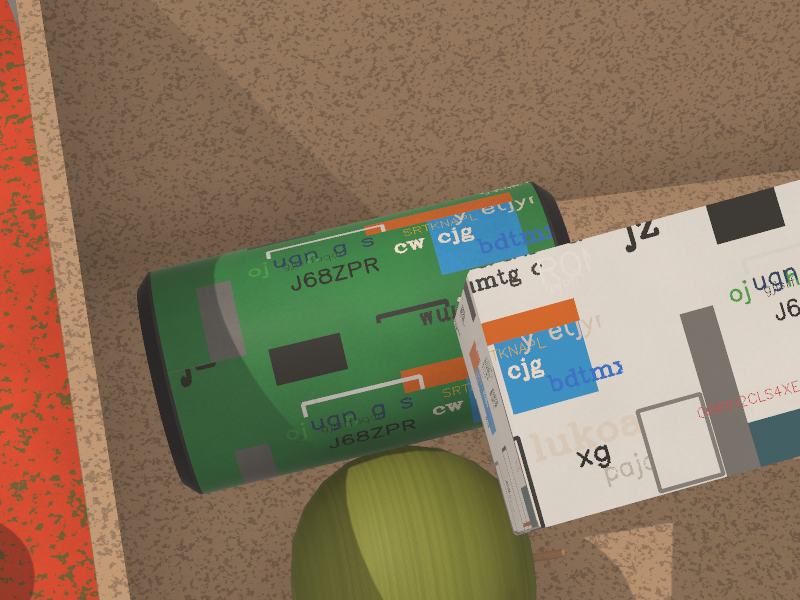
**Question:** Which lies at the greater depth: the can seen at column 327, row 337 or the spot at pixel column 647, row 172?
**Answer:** The spot at pixel column 647, row 172.

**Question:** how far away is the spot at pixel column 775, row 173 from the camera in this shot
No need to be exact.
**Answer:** Around 815 mm.

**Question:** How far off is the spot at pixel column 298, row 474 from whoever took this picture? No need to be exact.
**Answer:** Around 715 mm.

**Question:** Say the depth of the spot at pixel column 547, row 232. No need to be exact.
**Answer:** Around 616 mm.

